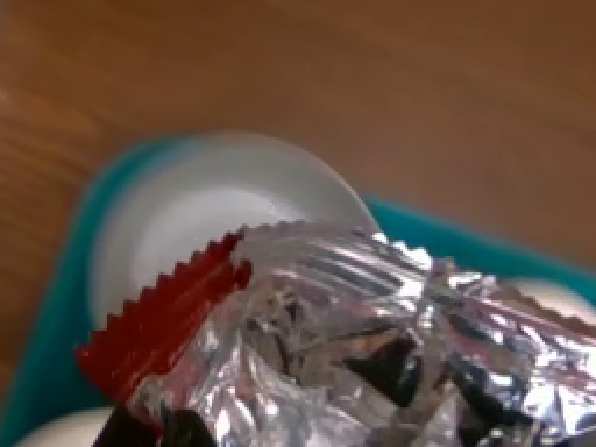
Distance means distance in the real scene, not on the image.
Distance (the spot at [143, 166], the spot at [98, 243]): 41 mm.
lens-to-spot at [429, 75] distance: 383 mm.
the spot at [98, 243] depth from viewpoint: 338 mm.
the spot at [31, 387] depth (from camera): 326 mm.
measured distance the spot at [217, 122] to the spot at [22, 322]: 132 mm.
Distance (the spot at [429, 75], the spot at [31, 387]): 239 mm.
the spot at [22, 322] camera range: 336 mm.
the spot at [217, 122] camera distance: 361 mm.
